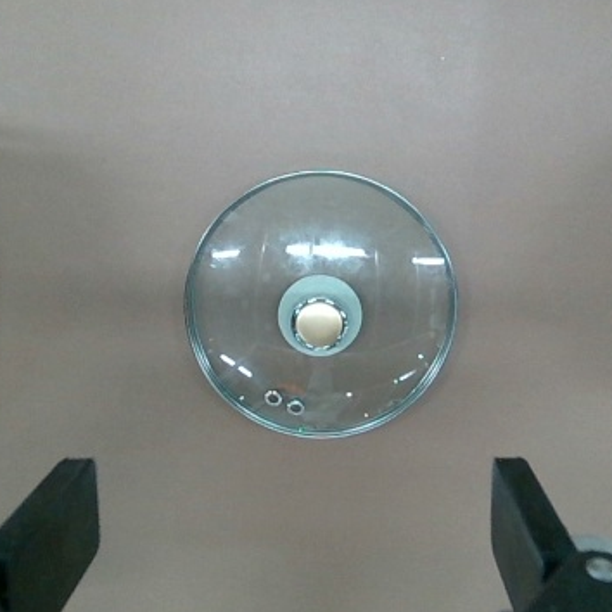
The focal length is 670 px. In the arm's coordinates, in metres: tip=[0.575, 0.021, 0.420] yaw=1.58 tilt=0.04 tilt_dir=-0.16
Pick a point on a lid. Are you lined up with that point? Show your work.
Lid: pixel (320, 299)
Where the gripper would land: (330, 231)
Gap right in the image ≈ -0.008 m
Gap up in the image ≈ -0.049 m
Image right, in the arm's axes = (cos(yaw), sin(yaw)) = (cos(1.58), sin(1.58)) = (-0.009, 1.000)
Image up, in the arm's axes = (-sin(yaw), cos(yaw)) = (-1.000, -0.009)
Move = gap right × image right + gap up × image up = -0.008 × (-0.009, 1.000) + (-0.049) × (-1.000, -0.009) = (0.049, -0.008) m
Target = tip + move = (0.575, 0.021) + (0.049, -0.008) = (0.624, 0.013) m
Length of the move = √(0.049² + (-0.008)²) = 0.050 m
Lined up (within 0.02 m)? 0.050 ≥ 0.02, so no
